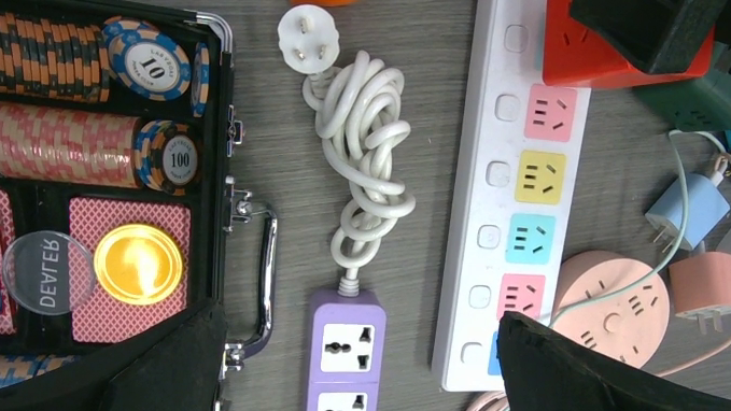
If I tell the robot to shift its gripper leftward in the camera frame, will that help it reach the light blue plug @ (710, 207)? -> No
Imagine arms parked at each side of the frame. Which arm, right or left, would need to stretch more to reach the light blue plug? -> Left
